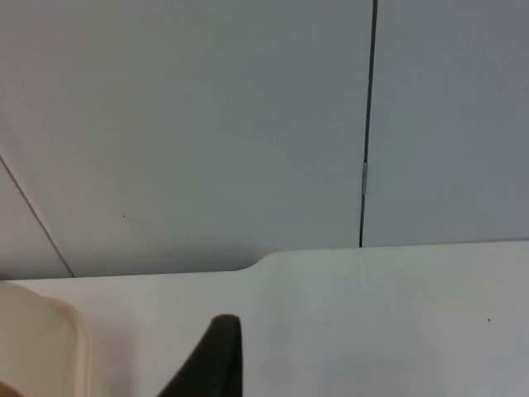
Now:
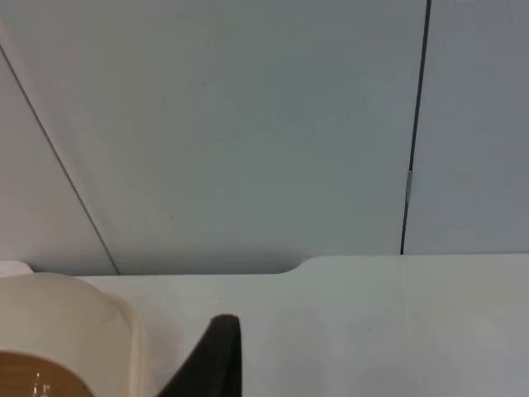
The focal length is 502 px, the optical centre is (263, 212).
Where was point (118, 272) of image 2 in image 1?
[71, 274]
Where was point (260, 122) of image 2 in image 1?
[211, 116]
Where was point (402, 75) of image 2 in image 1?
[353, 66]
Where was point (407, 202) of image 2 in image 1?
[364, 194]
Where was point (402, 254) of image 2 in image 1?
[360, 246]
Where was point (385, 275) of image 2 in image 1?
[344, 269]
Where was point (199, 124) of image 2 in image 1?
[147, 118]
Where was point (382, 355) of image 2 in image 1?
[341, 349]
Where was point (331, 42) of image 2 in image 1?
[279, 32]
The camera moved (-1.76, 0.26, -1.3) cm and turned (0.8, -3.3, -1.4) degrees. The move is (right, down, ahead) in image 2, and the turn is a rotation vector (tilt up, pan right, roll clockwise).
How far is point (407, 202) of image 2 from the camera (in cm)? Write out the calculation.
In image 1: (364, 194)
Lens distortion: small
With the camera's turn undone = (364, 194) rotated by (-0.8, 3.3, 1.4) degrees = (395, 204)
Parallax in x = 395 - 407 = -12 px
Pixels from centre = 395 - 263 = 132 px
Depth = (focal length × move right - pixels from centre × move ahead) / parallax = (502 × (-1.76) - 132 × (-1.3)) / (-12) = (-883.52 - (-171.6)) / (-12) = -711.92 / (-12) = 59.3 cm
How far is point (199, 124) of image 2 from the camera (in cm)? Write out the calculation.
In image 1: (147, 118)
Lens distortion: small
With the camera's turn undone = (147, 118) rotated by (-0.8, 3.3, 1.4) degrees = (180, 124)
Parallax in x = 180 - 199 = -19 px
Pixels from centre = 180 - 263 = -83 px
Depth = (focal length × move right - pixels from centre × move ahead) / parallax = (502 × (-1.76) - (-83) × (-1.3)) / (-19) = (-883.52 - 107.9) / (-19) = -991.42 / (-19) = 52.2 cm
